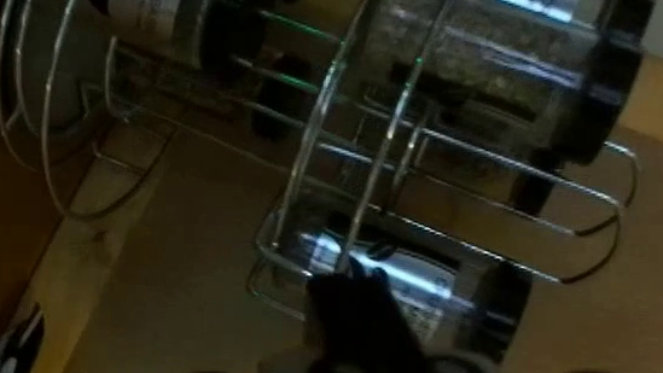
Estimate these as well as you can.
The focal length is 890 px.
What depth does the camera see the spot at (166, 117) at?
45.7 cm

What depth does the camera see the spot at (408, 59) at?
31.6 cm

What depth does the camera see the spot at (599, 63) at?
31.3 cm

